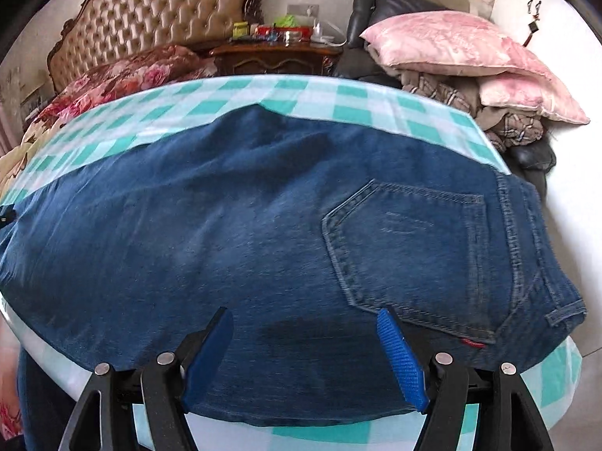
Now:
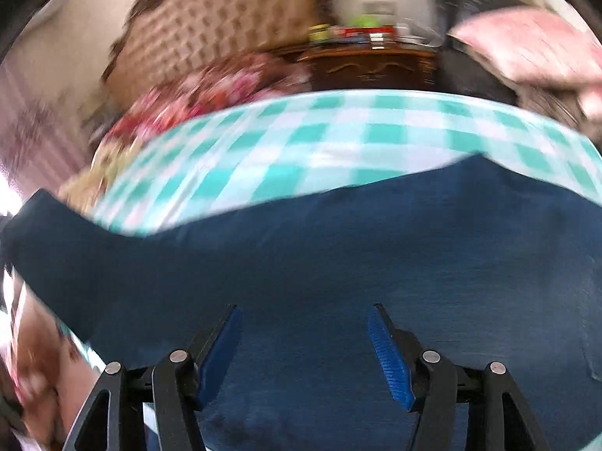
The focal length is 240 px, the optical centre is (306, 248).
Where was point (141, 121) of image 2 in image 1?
[68, 105]
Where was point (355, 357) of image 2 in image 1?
[100, 248]
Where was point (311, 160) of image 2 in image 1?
[145, 130]
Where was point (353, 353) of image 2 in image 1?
[100, 245]
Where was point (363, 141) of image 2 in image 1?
[186, 114]
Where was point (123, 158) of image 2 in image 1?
[44, 137]
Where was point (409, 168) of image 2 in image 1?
hidden
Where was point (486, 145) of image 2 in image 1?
[296, 107]
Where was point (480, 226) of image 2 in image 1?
[217, 154]
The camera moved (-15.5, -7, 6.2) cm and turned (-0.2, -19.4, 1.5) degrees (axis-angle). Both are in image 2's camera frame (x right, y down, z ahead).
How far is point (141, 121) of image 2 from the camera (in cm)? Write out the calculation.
Match in image 1: (68, 105)
Lens distortion: too large to triangulate
Depth ≈ 95.9 cm
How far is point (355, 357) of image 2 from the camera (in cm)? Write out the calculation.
Match in image 1: (100, 248)
Lens distortion: too large to triangulate
Depth ≈ 14.5 cm
